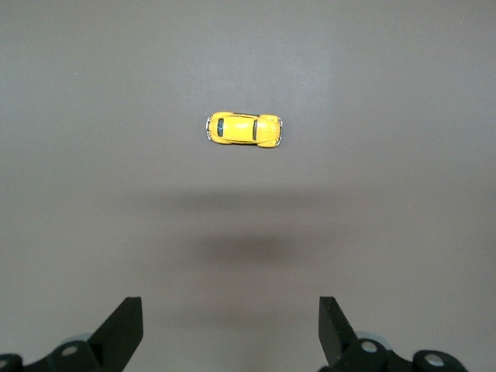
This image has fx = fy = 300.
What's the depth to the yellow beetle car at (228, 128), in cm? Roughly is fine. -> 43
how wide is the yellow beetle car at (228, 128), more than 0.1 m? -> No.
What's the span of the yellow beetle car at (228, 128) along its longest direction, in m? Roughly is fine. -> 0.11
